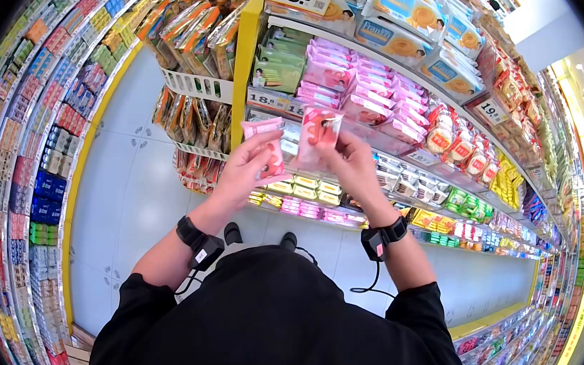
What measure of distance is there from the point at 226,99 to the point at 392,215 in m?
0.44

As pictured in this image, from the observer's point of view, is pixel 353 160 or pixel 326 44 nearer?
pixel 353 160

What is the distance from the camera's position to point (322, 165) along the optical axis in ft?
1.22

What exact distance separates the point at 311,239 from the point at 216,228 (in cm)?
137.6

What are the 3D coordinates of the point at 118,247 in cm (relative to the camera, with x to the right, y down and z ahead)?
(-157.3, 55.1, 144.1)

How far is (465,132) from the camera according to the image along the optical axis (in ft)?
1.61

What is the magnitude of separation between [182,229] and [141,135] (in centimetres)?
167.9

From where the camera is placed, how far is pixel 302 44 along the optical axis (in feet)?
1.50

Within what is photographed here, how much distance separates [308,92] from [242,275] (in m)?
0.42

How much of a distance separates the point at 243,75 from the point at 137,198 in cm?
203.8

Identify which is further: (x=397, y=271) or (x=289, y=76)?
(x=289, y=76)

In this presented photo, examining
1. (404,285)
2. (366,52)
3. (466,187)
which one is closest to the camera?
(366,52)

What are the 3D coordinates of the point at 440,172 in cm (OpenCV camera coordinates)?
(46.6, -3.9, 57.0)

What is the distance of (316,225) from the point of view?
164.2cm

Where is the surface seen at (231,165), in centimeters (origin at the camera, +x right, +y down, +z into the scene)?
(-10.0, -2.9, 35.0)

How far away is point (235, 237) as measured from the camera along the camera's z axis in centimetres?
150.5

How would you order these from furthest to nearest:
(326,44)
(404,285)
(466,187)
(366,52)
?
1. (466,187)
2. (326,44)
3. (404,285)
4. (366,52)

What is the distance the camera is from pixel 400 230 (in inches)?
13.56

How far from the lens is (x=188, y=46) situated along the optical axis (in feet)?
0.99

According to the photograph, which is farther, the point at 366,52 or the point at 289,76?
the point at 289,76

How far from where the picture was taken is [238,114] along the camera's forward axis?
508 millimetres

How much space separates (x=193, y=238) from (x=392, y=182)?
0.65 metres

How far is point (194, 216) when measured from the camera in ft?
1.11
